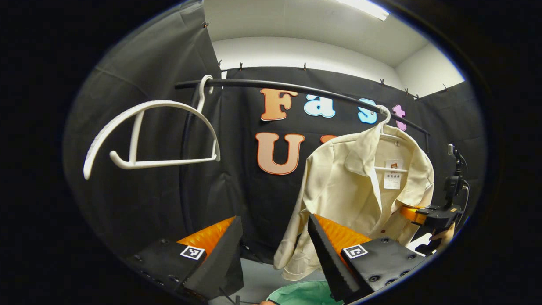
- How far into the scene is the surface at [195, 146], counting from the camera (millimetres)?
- That's 661 millimetres.
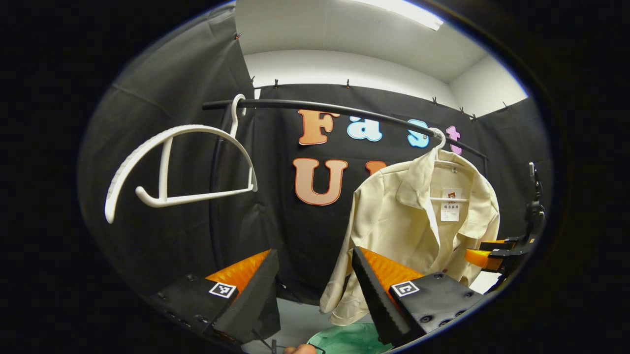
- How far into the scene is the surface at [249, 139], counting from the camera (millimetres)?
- That's 881 millimetres.
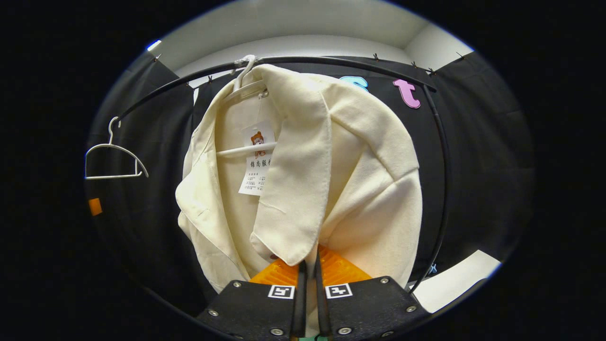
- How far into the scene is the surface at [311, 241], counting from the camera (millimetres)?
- That's 86 millimetres.
